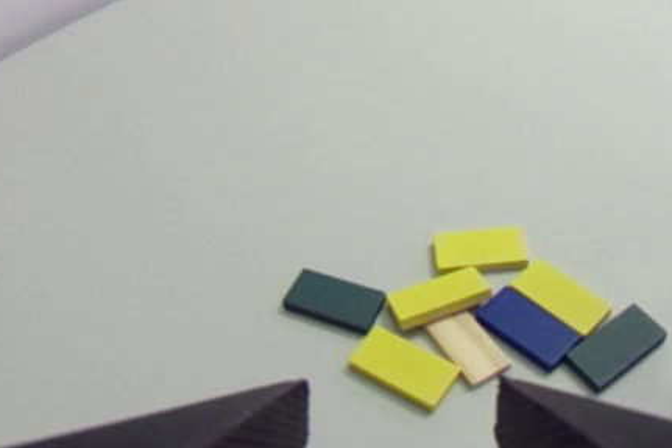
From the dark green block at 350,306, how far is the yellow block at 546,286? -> 0.087 m
